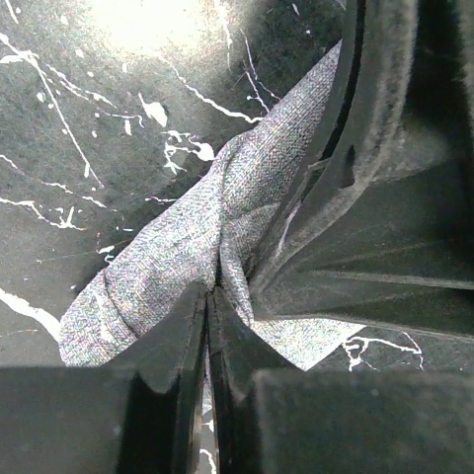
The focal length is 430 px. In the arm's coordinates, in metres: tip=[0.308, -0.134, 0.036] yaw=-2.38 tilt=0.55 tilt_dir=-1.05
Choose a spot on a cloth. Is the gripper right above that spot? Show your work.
Cloth: pixel (203, 234)
Going straight down, the gripper lands at: (198, 266)
Offset right in the image ≈ -0.001 m
Offset up in the image ≈ 0.020 m
Image right, in the arm's axes = (cos(yaw), sin(yaw)) = (cos(-2.38), sin(-2.38)) = (-0.724, -0.690)
Image up, in the arm's axes = (-sin(yaw), cos(yaw)) = (0.690, -0.724)
Move = offset right × image right + offset up × image up = -0.001 × (-0.724, -0.690) + 0.020 × (0.690, -0.724) = (0.015, -0.014) m
Goal = tip + move = (0.308, -0.134) + (0.015, -0.014) = (0.323, -0.148) m
Length of the move = √(0.015² + (-0.014)²) = 0.021 m
Lined up (within 0.02 m)? 0.021 ≥ 0.02, so no
